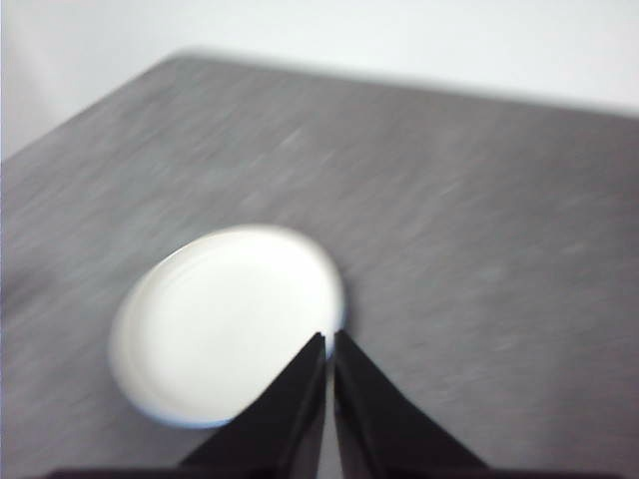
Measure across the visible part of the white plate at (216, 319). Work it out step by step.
Actual size ≈ 23.8 cm
Edges: (122, 389), (325, 253)
Apparent size = sqrt((325 - 122)^2 + (389 - 253)^2) = 244 px
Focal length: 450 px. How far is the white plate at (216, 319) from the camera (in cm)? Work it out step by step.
Distance from the camera = focal length * actual size / apparent size = 450 * 23.8 / 244 = 43.9 cm
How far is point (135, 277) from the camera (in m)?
0.512
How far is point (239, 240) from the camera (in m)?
0.509
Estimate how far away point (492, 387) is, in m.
0.370
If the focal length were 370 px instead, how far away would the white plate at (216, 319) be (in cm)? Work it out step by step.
Distance from the camera = focal length * actual size / apparent size = 370 * 23.8 / 244 = 36.1 cm
